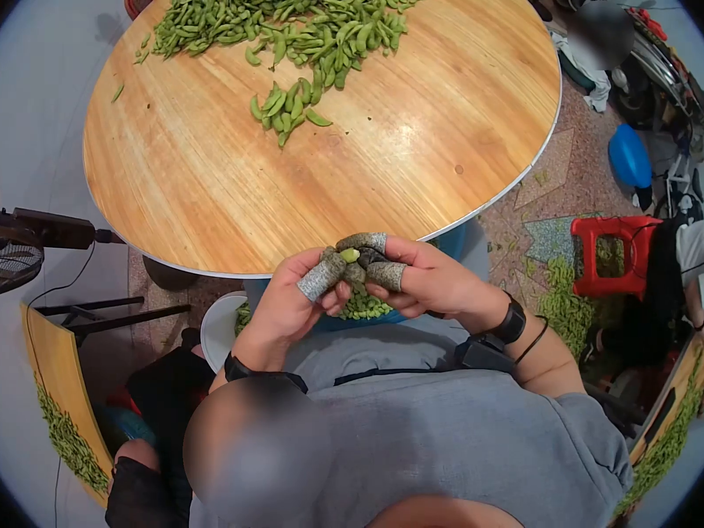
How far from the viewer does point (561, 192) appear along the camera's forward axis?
103.1 cm

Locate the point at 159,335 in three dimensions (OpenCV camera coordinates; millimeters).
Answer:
(-1016, 392, 1124)

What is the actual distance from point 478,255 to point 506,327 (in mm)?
302

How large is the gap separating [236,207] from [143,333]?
1.37 m

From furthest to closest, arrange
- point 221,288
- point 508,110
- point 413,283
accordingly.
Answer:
1. point 221,288
2. point 508,110
3. point 413,283

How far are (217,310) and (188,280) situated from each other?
0.52 m

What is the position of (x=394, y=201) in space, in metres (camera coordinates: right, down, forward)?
(0.051, -0.075, 0.316)

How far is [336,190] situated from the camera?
1.045 ft

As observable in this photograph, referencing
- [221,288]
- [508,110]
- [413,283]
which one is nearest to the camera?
[413,283]

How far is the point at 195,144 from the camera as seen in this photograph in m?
0.33

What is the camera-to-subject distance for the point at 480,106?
0.31 metres

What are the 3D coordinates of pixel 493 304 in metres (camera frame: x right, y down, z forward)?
(0.142, 0.041, 0.244)

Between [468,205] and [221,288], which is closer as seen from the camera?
[468,205]

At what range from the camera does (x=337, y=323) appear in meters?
0.49

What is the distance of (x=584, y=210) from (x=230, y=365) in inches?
63.77

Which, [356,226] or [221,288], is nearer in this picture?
[356,226]

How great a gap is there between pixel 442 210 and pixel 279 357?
256 mm

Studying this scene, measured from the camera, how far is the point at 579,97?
1.02m

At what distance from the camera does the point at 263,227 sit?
1.054 ft

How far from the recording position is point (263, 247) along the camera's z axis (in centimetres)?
32.2

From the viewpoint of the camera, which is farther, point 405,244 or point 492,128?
point 492,128

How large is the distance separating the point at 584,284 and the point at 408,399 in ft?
4.34

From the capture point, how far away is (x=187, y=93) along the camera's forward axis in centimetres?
33.2
